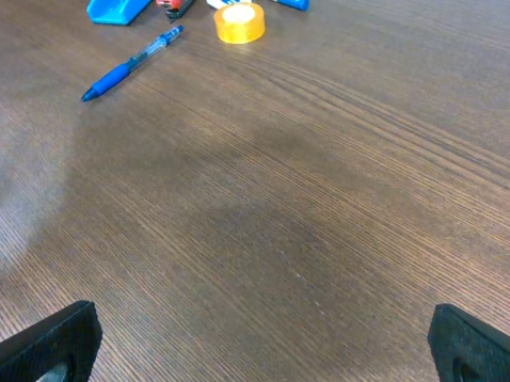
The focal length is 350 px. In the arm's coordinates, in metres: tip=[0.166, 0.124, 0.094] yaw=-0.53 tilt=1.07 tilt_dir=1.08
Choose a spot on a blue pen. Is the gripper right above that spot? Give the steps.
Blue pen: at (125, 68)
Spot straight below the gripper: (282, 379)
Gap right in the image ≈ -0.153 m
Gap up in the image ≈ 0.281 m
Image right, in the arm's axes = (cos(yaw), sin(yaw)) = (cos(-0.53), sin(-0.53)) = (0.863, -0.506)
Image up, in the arm's axes = (-sin(yaw), cos(yaw)) = (0.506, 0.863)
Move = gap right × image right + gap up × image up = -0.153 × (0.863, -0.506) + 0.281 × (0.506, 0.863) = (0.010, 0.320) m
Goal = tip + move = (0.166, 0.124) + (0.010, 0.320) = (0.176, 0.444) m
Distance to move = √(0.010² + 0.320²) = 0.320 m
Lined up (within 0.02 m)? 0.320 ≥ 0.02, so no
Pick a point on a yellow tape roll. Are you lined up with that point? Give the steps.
Yellow tape roll: at (239, 17)
Spot straight below the gripper: (282, 379)
Gap right in the image ≈ -0.037 m
Gap up in the image ≈ 0.344 m
Image right, in the arm's axes = (cos(yaw), sin(yaw)) = (cos(-0.53), sin(-0.53)) = (0.863, -0.506)
Image up, in the arm's axes = (-sin(yaw), cos(yaw)) = (0.506, 0.863)
Move = gap right × image right + gap up × image up = -0.037 × (0.863, -0.506) + 0.344 × (0.506, 0.863) = (0.142, 0.316) m
Goal = tip + move = (0.166, 0.124) + (0.142, 0.316) = (0.308, 0.440) m
Distance to move = √(0.142² + 0.316²) = 0.346 m
Lined up (within 0.02 m)? 0.346 ≥ 0.02, so no
